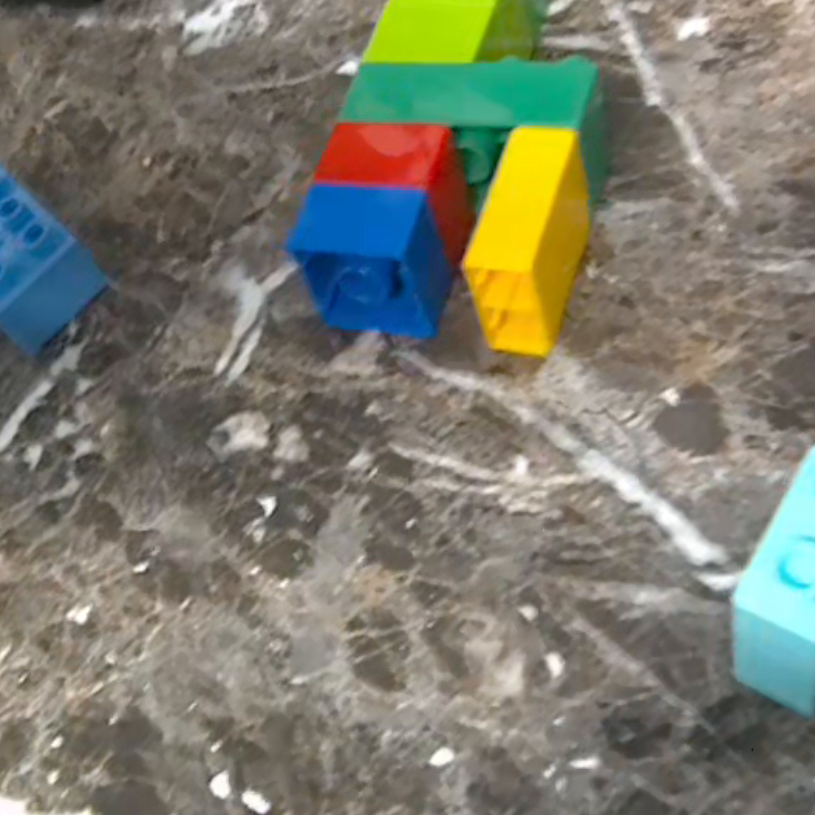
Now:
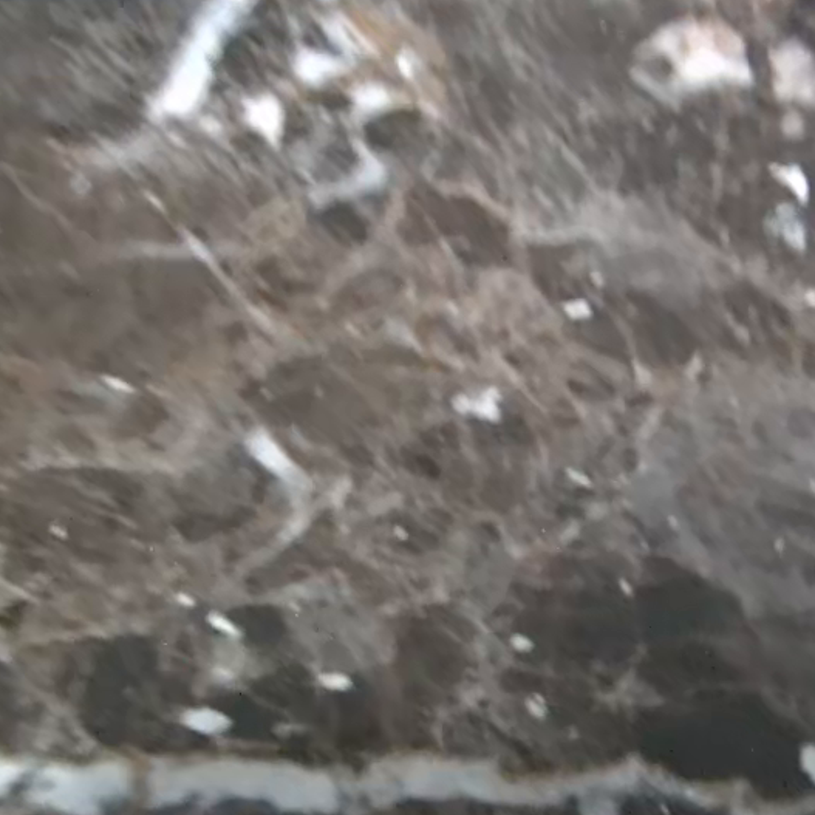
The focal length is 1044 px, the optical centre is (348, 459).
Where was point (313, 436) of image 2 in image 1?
[1, 624]
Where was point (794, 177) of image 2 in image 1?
[268, 502]
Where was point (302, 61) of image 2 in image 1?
[59, 425]
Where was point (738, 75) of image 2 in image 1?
[259, 443]
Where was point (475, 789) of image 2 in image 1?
out of view
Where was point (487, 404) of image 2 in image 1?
[82, 615]
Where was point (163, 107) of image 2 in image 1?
out of view
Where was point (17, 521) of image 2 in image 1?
out of view
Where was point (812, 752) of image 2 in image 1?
out of view
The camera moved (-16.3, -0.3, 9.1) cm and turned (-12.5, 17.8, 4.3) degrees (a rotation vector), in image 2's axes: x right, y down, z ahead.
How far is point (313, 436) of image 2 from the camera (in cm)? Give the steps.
In image 1: (1, 624)
Lens distortion: small, but non-square pixels can throw off triangulation
Depth ≈ 14.2 cm
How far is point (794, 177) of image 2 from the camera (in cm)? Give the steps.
In image 1: (268, 502)
Lens distortion: small, but non-square pixels can throw off triangulation
Depth ≈ 14.7 cm
